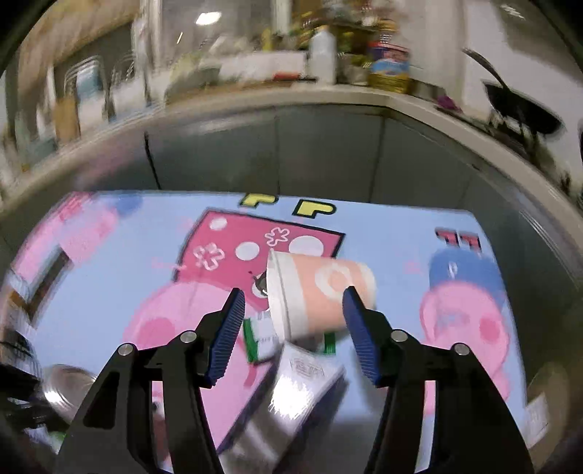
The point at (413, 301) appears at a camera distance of 210 millimetres.
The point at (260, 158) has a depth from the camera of 644 millimetres.
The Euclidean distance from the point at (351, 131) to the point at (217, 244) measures 594 millimetres.
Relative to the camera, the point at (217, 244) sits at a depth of 279 millimetres.
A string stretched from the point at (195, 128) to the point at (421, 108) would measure 630 millimetres.
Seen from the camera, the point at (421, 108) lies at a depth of 474 millimetres.
